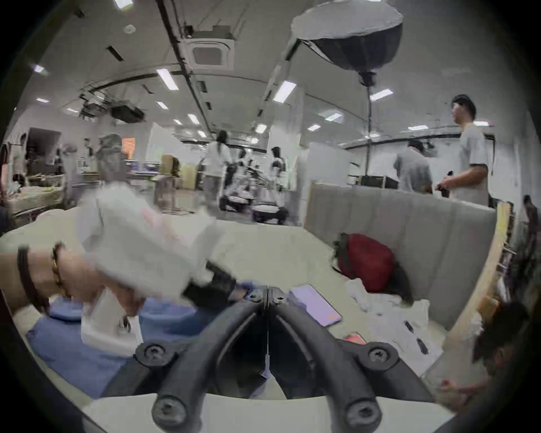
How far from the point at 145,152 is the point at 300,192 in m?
6.108

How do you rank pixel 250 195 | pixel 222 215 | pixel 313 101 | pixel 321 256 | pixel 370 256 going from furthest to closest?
pixel 313 101 > pixel 250 195 > pixel 222 215 > pixel 321 256 > pixel 370 256

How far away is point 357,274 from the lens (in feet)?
1.554

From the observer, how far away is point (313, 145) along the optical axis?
2.930 m

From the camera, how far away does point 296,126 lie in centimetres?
539.1

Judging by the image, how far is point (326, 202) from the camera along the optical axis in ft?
2.994

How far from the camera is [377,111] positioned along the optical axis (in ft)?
15.987

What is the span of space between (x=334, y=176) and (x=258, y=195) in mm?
1921

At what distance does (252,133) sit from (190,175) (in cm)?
348.9

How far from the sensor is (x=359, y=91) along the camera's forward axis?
4.012 m

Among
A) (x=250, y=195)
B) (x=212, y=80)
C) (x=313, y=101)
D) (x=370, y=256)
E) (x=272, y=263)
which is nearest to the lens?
(x=370, y=256)

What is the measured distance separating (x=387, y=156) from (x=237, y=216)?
6.337 metres

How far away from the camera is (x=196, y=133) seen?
257.90 inches

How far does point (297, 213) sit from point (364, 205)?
8.673 feet

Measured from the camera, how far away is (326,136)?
690.2 centimetres

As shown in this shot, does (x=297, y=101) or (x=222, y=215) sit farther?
(x=297, y=101)

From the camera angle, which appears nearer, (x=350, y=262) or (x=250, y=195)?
(x=350, y=262)

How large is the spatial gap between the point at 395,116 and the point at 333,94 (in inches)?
103.11

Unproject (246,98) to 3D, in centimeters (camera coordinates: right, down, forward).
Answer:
(-103.3, -498.0, 551.3)

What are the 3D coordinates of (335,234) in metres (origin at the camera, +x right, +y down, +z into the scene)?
(0.344, 0.092, 0.804)

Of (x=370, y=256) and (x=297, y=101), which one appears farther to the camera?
(x=297, y=101)

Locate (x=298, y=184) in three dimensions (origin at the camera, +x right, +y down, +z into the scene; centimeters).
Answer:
(61.1, -70.0, 344.1)

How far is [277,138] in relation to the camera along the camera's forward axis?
5.432m
